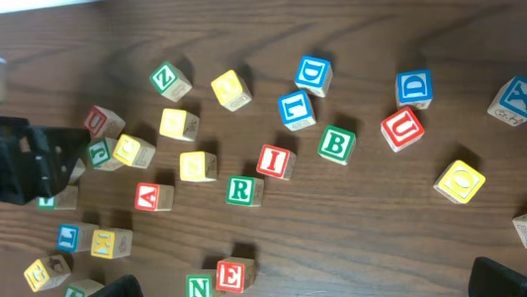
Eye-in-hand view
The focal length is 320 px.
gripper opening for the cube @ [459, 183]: 33 mm
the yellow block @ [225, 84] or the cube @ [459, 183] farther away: the yellow block
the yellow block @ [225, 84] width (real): 31 mm
